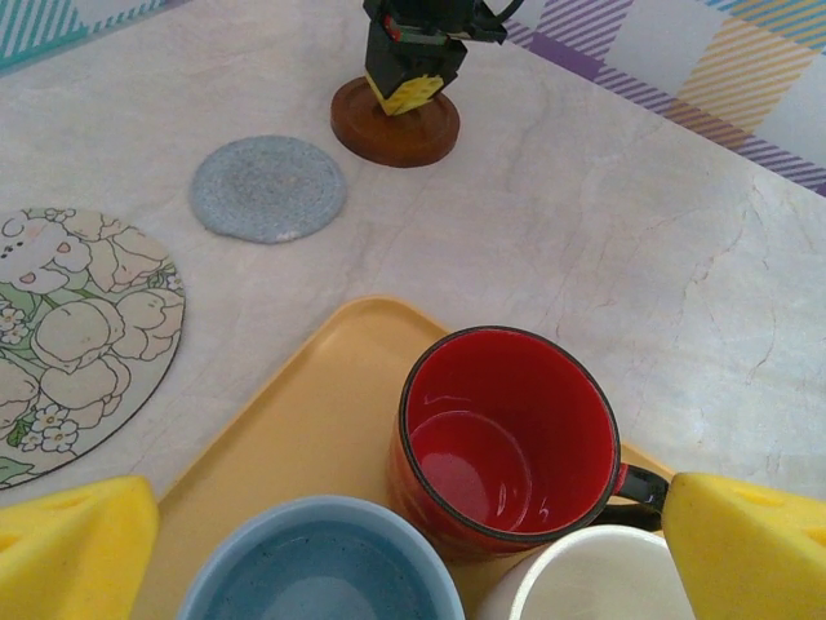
**Question:** To centre the white cup seen at <587, 583> in view, should the wrist camera pan right or left?
(a) left
(b) right
**Answer:** b

**Question:** Which should a helper touch first if told to work through the objects from left to right in this photo, the blue cup seen at <316, 568> or the red cup seen at <503, 433>?
(a) the blue cup
(b) the red cup
**Answer:** a

**Question:** To centre the white cup seen at <587, 583>, which direction would be productive to pan, left or right?
(a) left
(b) right
**Answer:** b

